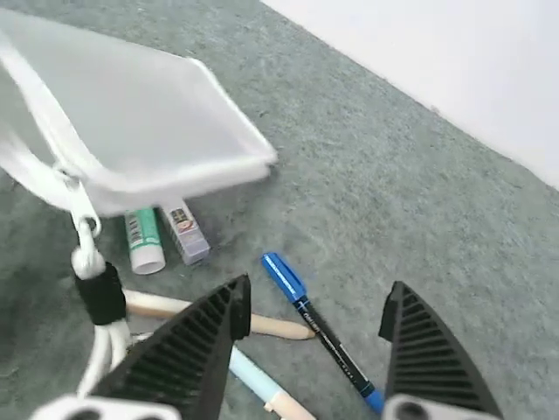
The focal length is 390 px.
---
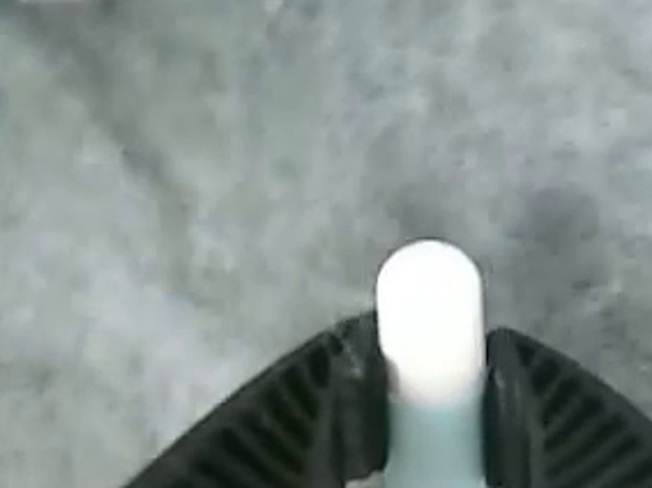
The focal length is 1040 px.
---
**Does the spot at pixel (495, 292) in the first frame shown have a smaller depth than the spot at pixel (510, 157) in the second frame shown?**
No.

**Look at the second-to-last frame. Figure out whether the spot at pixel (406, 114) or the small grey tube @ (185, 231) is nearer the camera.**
The small grey tube @ (185, 231).

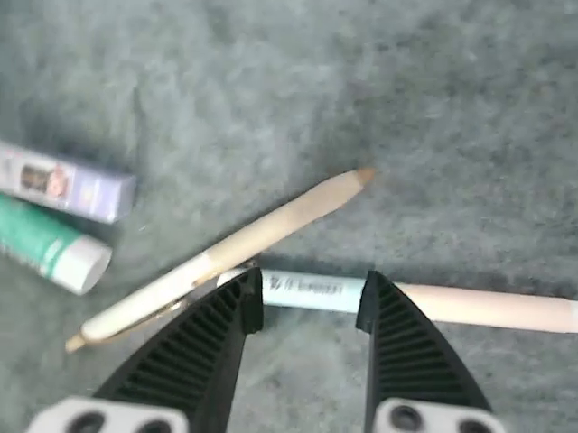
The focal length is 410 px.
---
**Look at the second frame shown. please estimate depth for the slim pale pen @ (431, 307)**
11.9 centimetres.

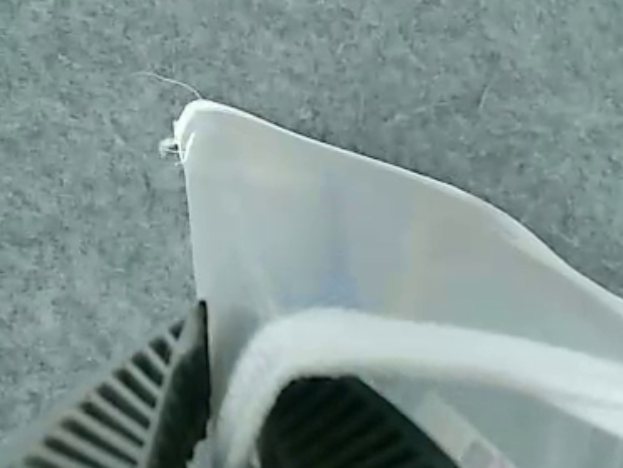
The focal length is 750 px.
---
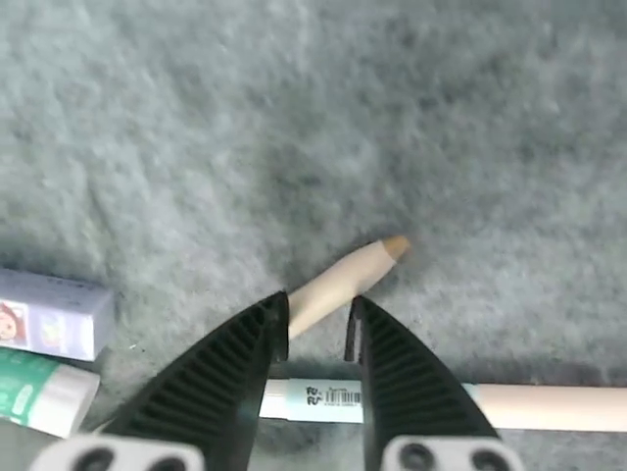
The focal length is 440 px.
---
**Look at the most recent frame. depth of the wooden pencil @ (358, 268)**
12.0 centimetres.

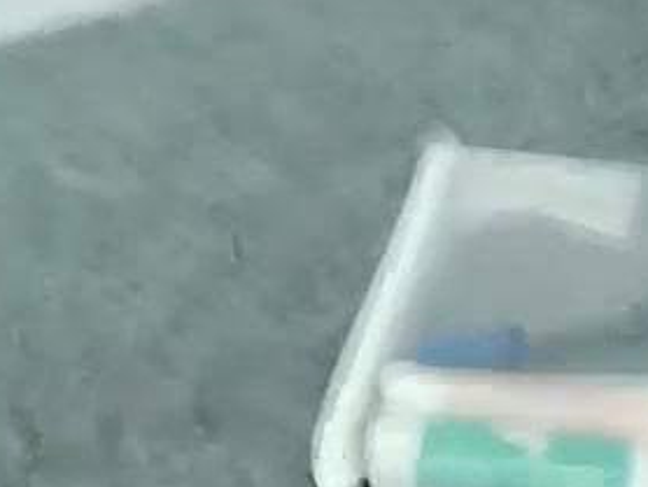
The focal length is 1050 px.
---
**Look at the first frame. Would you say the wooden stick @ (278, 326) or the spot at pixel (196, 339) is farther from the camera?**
The wooden stick @ (278, 326).

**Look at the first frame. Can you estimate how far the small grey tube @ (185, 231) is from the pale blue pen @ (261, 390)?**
11.3 centimetres.

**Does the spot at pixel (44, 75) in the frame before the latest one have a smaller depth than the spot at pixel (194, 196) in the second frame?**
Yes.

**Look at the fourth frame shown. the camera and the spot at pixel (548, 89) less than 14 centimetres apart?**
No.

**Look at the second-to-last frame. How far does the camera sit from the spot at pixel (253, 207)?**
11.8 centimetres.

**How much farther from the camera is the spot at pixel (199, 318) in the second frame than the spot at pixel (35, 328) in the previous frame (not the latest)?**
4.0 centimetres.

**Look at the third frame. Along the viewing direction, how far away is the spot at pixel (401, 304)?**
11.3 centimetres.

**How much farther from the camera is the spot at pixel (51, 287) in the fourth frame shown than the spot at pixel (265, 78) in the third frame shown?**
11.2 centimetres.

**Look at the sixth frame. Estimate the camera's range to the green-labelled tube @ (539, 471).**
19.9 centimetres.

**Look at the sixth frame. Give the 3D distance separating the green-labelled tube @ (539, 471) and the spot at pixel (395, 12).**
19.8 centimetres.

